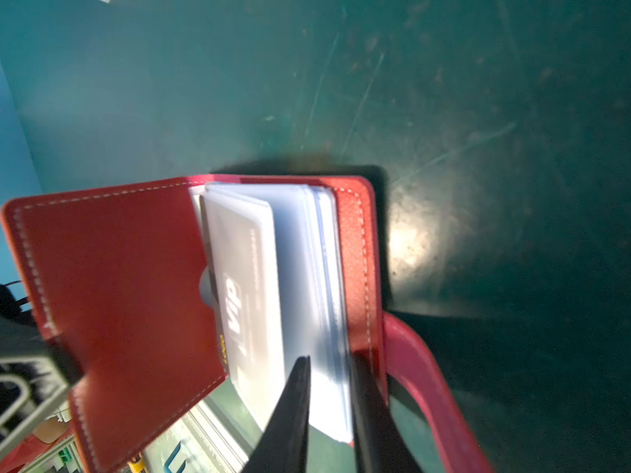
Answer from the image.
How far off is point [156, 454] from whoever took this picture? 0.418 m
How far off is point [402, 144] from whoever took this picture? 0.068 m
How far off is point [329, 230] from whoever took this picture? 0.079 m
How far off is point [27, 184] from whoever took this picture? 0.489 m
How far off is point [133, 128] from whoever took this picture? 0.165 m
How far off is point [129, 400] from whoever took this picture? 0.109 m
